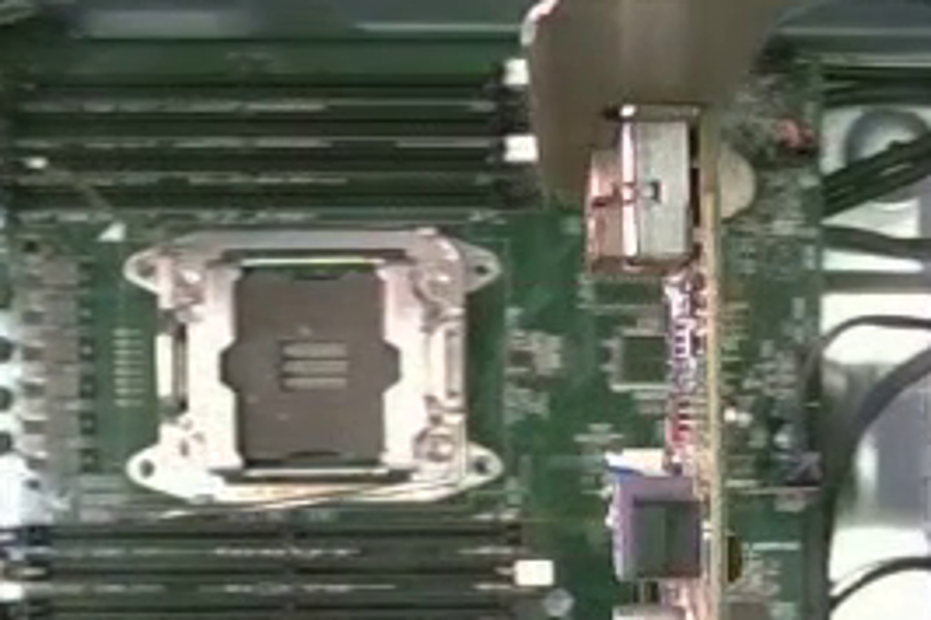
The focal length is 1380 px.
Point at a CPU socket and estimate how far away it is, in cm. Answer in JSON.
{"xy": [313, 345], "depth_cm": 38.6}
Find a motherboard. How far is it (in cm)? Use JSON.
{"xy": [250, 460], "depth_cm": 38.5}
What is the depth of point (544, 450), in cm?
39.0
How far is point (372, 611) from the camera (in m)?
0.389
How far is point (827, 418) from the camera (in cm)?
39.6
